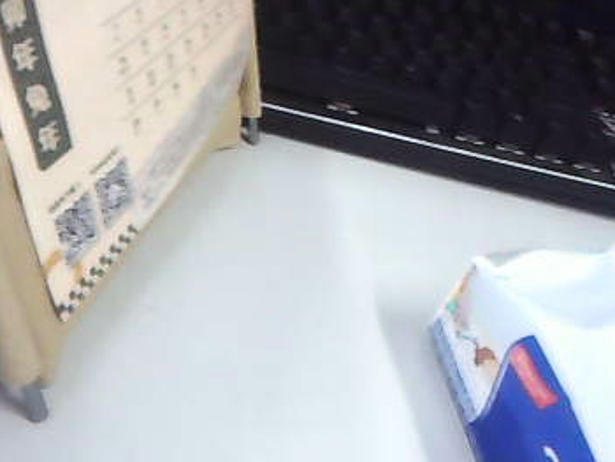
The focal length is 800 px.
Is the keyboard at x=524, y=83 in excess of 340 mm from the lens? yep
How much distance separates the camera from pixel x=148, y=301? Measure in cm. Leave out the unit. 28.2
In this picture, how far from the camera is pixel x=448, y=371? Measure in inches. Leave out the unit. 12.1
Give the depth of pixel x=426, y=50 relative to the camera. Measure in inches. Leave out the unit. 16.9
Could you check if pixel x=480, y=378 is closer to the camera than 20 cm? nope
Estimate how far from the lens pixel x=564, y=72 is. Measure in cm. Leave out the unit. 46.4
